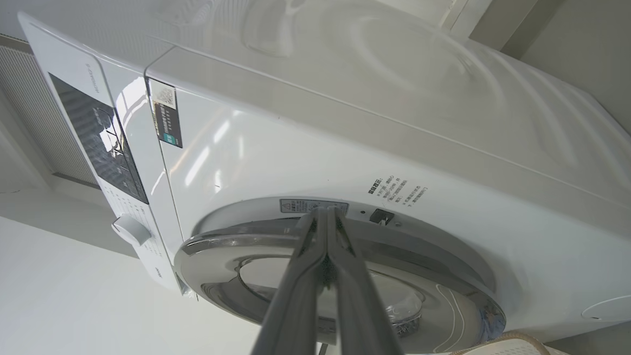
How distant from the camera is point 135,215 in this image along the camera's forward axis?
37.3cm

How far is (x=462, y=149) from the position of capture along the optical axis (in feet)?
0.779

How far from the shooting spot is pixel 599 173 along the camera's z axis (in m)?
0.282

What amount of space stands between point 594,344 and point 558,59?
63.3 cm

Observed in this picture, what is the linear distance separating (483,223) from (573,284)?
0.529 feet

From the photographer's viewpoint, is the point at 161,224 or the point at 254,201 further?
the point at 161,224

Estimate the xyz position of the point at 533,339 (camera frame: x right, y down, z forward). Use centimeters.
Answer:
(34.6, 25.8, 40.9)

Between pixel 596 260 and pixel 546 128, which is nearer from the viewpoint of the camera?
pixel 596 260

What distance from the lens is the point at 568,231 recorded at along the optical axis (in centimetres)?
22.3

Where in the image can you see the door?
[221,246]

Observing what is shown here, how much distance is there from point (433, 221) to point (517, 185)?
78 millimetres

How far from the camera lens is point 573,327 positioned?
36.3cm

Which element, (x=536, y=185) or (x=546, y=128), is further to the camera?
(x=546, y=128)

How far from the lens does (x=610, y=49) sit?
1.725 feet

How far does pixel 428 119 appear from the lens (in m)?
0.253

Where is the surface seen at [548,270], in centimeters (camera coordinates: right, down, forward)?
(23.9, 9.6, 26.6)

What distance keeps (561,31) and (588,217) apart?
714 millimetres

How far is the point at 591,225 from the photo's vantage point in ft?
0.722
